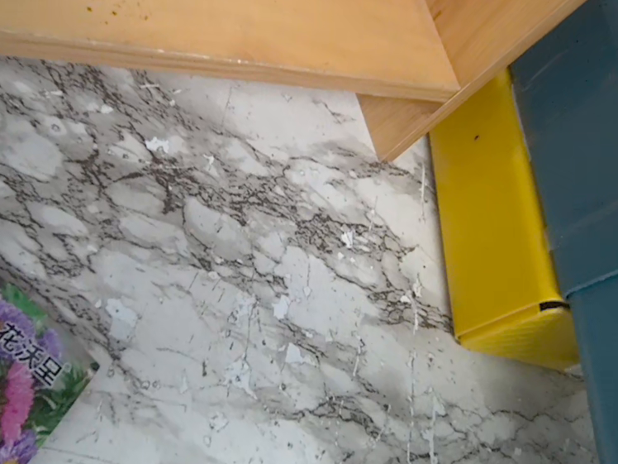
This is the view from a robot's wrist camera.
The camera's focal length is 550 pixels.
Input: Estimate the depth separation of the spot at pixel <415, 92> relative to the spot at pixel <313, 458>. Answer in a sentence.
Output: It's 3.9 cm deeper.
Input: Hey, which is nearer the camera, the spot at pixel <46, 139> or the spot at pixel <274, 195>? Answer in a sentence.
Output: The spot at pixel <46, 139> is nearer.
Input: In this picture, how far from the camera is the spot at pixel <525, 347>? Answer in a sentence.
Output: It's roughly 33.6 cm from the lens.
Input: Estimate the distance that separates the spot at pixel <415, 92> and the spot at pixel <525, 347>. Tell me briefly.
Output: About 15.6 cm apart.
Input: Camera-to-spot at pixel <432, 343> range? Tell me briefly.
Output: About 33.1 cm.
Input: how far away is the spot at pixel <356, 223> from the camera in this shot
Answer in a sentence.
Output: It's 33.6 cm away.
